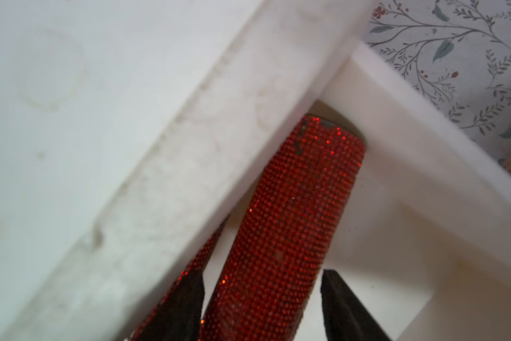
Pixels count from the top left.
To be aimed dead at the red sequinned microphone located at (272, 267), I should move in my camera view up.
